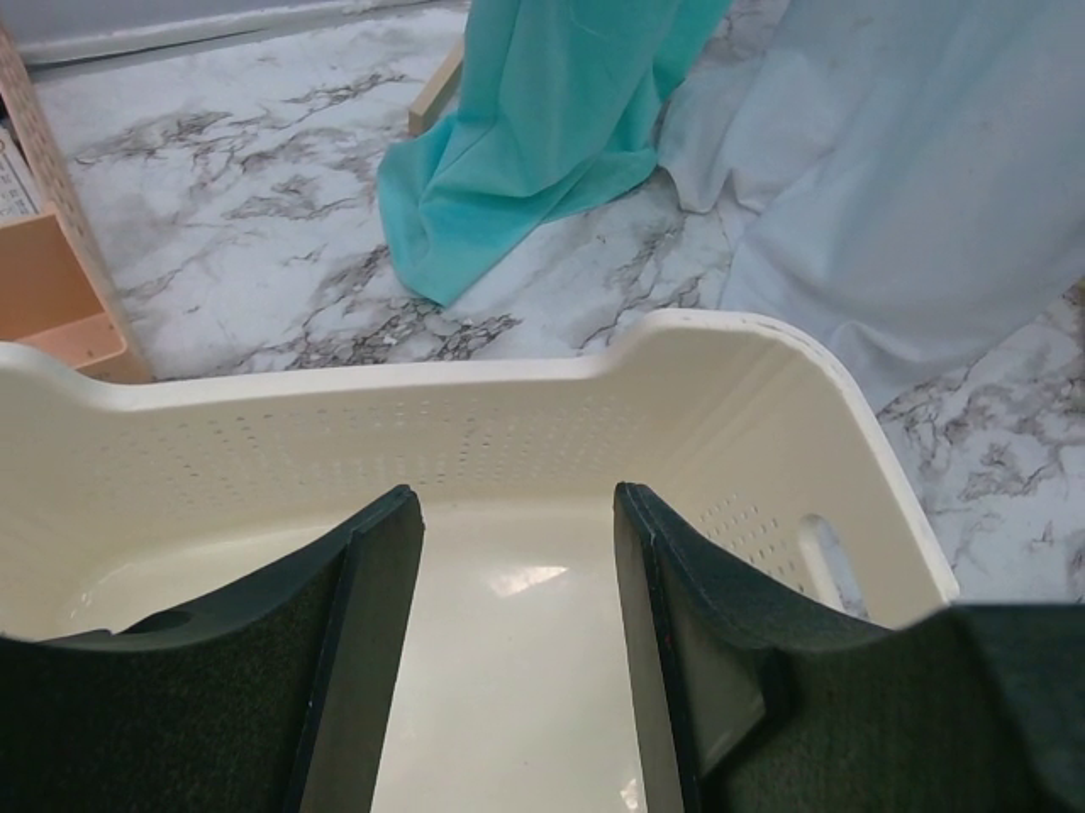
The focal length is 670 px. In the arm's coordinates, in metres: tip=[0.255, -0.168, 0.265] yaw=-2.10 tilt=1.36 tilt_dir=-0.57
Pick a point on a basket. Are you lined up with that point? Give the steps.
Basket: pixel (144, 495)
Going straight down, the gripper lands at: (453, 652)
Offset right in the image ≈ -0.143 m
Offset up in the image ≈ 0.053 m
Image right, in the arm's axes = (cos(yaw), sin(yaw)) = (cos(-2.10), sin(-2.10)) = (-0.505, -0.863)
Image up, in the arm's axes = (-sin(yaw), cos(yaw)) = (0.863, -0.505)
Move = offset right × image right + offset up × image up = -0.143 × (-0.505, -0.863) + 0.053 × (0.863, -0.505) = (0.118, 0.097) m
Goal = tip + move = (0.255, -0.168) + (0.118, 0.097) = (0.373, -0.071) m
Length of the move = √(0.118² + 0.097²) = 0.153 m
Lined up (within 0.02 m)? 0.153 ≥ 0.02, so no
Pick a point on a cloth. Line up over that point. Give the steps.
Cloth: pixel (567, 85)
Going straight down, the gripper lands at: (453, 652)
Offset right in the image ≈ 0.047 m
Offset up in the image ≈ 0.330 m
Image right, in the arm's axes = (cos(yaw), sin(yaw)) = (cos(-2.10), sin(-2.10)) = (-0.505, -0.863)
Image up, in the arm's axes = (-sin(yaw), cos(yaw)) = (0.863, -0.505)
Move = offset right × image right + offset up × image up = 0.047 × (-0.505, -0.863) + 0.330 × (0.863, -0.505) = (0.261, -0.207) m
Goal = tip + move = (0.255, -0.168) + (0.261, -0.207) = (0.516, -0.375) m
Length of the move = √(0.261² + (-0.207)²) = 0.333 m
Already lined up (within 0.02 m)? 0.333 ≥ 0.02, so no
